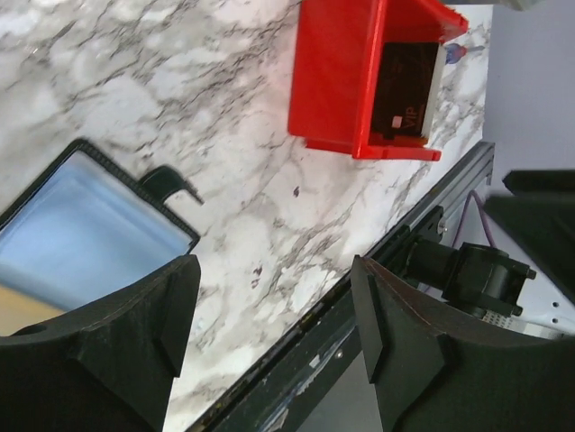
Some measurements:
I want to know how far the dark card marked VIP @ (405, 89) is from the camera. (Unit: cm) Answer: About 34.7 centimetres.
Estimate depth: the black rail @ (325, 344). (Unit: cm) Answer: About 43.3 centimetres.
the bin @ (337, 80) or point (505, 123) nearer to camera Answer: The bin @ (337, 80).
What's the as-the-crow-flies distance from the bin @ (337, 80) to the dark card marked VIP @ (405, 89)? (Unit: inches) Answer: About 5.2 inches.
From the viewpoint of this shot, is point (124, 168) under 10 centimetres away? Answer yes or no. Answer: No.
